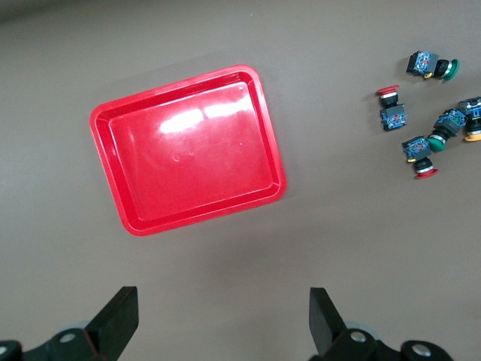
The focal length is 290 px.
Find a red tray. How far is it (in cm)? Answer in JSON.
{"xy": [189, 150], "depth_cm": 57.7}
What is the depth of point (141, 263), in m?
0.610
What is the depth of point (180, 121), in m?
0.569
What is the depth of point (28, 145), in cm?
57.9
